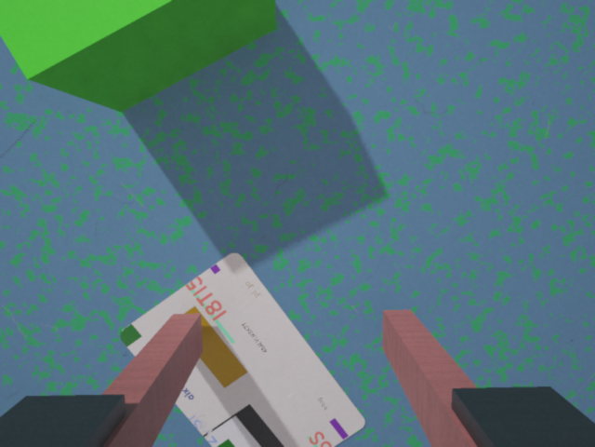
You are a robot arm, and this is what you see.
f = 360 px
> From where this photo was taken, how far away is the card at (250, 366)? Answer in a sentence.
The depth of the card at (250, 366) is 135 mm.
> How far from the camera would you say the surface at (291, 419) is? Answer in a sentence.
Along the camera's viewing axis, the surface at (291, 419) is 139 mm out.
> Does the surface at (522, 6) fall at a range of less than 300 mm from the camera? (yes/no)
Yes.
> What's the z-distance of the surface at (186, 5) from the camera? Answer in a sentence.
The surface at (186, 5) sits 79 mm from the camera.
